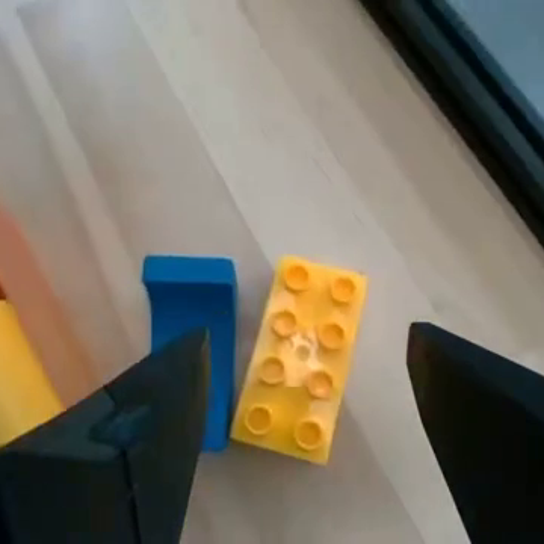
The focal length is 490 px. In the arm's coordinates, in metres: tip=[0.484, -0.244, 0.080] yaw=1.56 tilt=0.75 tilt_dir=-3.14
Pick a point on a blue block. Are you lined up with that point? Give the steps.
Blue block: at (191, 301)
Where the gripper would land, going straight down: (297, 396)
Offset right in the picture ~ -0.035 m
Offset up in the picture ~ 0.030 m
Picture right, in the arm's axes = (cos(yaw), sin(yaw)) = (cos(1.56), sin(1.56)) = (0.011, 1.000)
Picture up, in the arm's axes = (-sin(yaw), cos(yaw)) = (-1.000, 0.011)
Move = offset right * picture right + offset up * picture up = -0.035 * (0.011, 1.000) + 0.030 * (-1.000, 0.011) = (-0.030, -0.035) m
Target = tip + move = (0.484, -0.244) + (-0.030, -0.035) = (0.454, -0.279) m
Distance to move = sqrt((-0.030)**2 + (-0.035)**2) = 0.046 m
Lined up (within 0.02 m)? 0.046 >= 0.02, so no
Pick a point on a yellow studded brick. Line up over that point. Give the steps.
Yellow studded brick: at (302, 355)
Where the gripper would land, going straight down: (297, 396)
Offset right in the picture ~ 0.002 m
Offset up in the picture ~ 0.014 m
Picture right, in the arm's axes = (cos(yaw), sin(yaw)) = (cos(1.56), sin(1.56)) = (0.011, 1.000)
Picture up, in the arm's axes = (-sin(yaw), cos(yaw)) = (-1.000, 0.011)
Move = offset right * picture right + offset up * picture up = 0.002 * (0.011, 1.000) + 0.014 * (-1.000, 0.011) = (-0.014, 0.002) m
Target = tip + move = (0.484, -0.244) + (-0.014, 0.002) = (0.470, -0.242) m
Distance to move = sqrt((-0.014)**2 + 0.002**2) = 0.014 m
Lined up already (within 0.02 m)? 0.014 < 0.02, so yes
